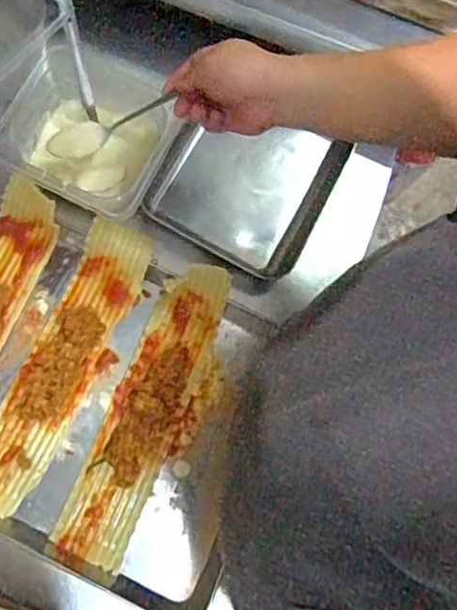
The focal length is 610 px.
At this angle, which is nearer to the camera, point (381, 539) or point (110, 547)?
point (381, 539)

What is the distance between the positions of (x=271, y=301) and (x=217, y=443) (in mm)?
169

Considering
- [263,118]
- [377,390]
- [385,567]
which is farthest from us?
[263,118]

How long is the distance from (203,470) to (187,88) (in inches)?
15.38

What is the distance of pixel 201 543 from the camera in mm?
658

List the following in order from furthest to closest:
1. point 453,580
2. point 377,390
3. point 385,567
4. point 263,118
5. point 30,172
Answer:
point 30,172 → point 263,118 → point 377,390 → point 385,567 → point 453,580

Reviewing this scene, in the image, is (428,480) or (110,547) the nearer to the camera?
(428,480)

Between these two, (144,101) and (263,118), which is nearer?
(263,118)

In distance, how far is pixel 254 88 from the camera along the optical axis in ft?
1.719

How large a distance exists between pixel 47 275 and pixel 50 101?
0.215 m

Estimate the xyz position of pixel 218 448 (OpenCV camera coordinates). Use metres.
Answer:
(-0.014, 0.146, 0.672)

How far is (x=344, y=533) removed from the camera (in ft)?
1.007

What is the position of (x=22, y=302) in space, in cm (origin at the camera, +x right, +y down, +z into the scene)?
(-22.8, -0.3, 65.5)

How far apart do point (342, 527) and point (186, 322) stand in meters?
0.400

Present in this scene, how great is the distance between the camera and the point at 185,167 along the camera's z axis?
720 millimetres

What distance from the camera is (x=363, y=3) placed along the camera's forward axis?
26.21 inches

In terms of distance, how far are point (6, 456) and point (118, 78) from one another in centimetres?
42.0

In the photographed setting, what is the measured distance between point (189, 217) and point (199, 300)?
0.103 meters

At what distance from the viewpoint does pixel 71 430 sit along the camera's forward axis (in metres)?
0.649

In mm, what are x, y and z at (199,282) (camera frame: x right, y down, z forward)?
(-34, -26, 666)

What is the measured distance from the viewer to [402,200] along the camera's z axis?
153.9 cm

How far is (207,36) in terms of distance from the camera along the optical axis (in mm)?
699

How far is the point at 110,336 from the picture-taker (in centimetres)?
67.5
